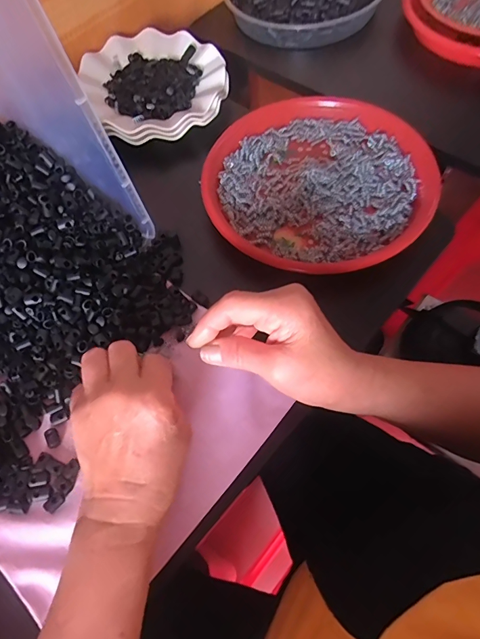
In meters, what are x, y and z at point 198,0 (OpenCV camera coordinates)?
(-0.061, -0.462, 0.600)

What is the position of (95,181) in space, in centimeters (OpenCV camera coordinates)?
(-14.1, -13.4, 39.6)

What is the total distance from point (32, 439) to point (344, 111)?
477 mm

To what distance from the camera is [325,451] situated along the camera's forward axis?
0.560 metres

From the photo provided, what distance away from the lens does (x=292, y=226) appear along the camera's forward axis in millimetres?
427

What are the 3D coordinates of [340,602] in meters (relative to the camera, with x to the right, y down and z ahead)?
(0.126, 0.354, 0.489)

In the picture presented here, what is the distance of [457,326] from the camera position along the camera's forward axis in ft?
2.245

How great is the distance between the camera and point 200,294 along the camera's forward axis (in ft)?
1.290

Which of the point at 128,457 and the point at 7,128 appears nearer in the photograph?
the point at 128,457

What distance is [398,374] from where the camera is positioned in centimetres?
30.3

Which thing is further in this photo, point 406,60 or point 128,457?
point 406,60

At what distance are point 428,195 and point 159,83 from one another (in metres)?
0.349

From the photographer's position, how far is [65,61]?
292 millimetres

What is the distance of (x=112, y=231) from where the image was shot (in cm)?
40.8

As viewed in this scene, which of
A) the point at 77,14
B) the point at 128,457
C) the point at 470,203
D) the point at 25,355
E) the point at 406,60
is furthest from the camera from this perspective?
the point at 470,203

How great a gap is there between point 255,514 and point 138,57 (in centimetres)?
91.4

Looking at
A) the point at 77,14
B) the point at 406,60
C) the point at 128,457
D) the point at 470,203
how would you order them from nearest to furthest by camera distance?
1. the point at 128,457
2. the point at 77,14
3. the point at 406,60
4. the point at 470,203

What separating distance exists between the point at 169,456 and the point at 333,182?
1.066 feet

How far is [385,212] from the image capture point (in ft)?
1.385

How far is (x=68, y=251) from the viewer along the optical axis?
38.7cm

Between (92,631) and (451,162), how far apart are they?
54.7 centimetres

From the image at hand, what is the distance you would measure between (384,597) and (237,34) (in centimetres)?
79.2

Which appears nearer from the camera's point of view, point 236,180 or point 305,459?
point 236,180
